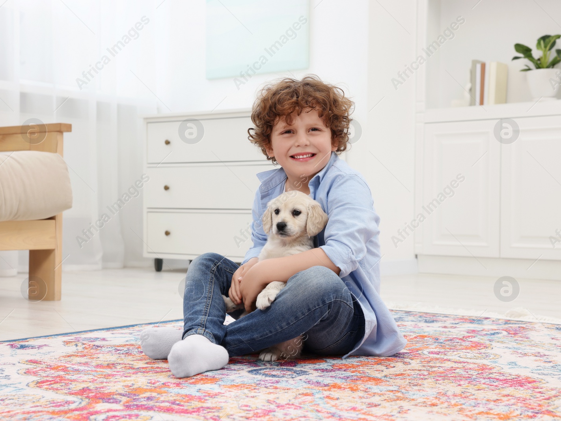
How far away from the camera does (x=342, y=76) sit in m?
3.48

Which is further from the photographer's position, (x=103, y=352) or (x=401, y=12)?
(x=401, y=12)

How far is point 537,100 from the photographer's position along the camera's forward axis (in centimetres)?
358

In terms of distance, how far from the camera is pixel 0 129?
8.14 feet

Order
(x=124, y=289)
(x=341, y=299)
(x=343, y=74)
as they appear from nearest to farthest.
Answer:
1. (x=341, y=299)
2. (x=124, y=289)
3. (x=343, y=74)

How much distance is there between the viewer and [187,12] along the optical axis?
13.7 ft

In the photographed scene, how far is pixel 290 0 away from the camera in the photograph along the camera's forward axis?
12.0 ft

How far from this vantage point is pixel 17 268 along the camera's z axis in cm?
331

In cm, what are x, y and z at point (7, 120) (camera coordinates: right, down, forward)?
(-142, -47, 322)

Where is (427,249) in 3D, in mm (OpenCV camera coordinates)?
(870, 234, 3727)

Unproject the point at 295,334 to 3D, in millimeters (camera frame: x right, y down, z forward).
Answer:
(29, 240, 1215)

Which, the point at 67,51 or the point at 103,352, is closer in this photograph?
the point at 103,352

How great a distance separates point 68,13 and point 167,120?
83 cm

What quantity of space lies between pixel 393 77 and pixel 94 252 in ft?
6.62

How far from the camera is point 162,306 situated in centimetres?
223

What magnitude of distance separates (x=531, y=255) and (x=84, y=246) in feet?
8.29

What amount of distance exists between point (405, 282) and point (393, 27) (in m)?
1.46

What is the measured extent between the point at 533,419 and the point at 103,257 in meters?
3.29

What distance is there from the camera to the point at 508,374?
1.21 m

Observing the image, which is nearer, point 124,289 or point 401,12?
point 124,289

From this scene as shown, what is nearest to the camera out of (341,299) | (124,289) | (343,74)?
(341,299)

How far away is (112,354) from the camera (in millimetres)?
1372

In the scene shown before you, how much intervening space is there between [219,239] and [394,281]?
0.96 meters
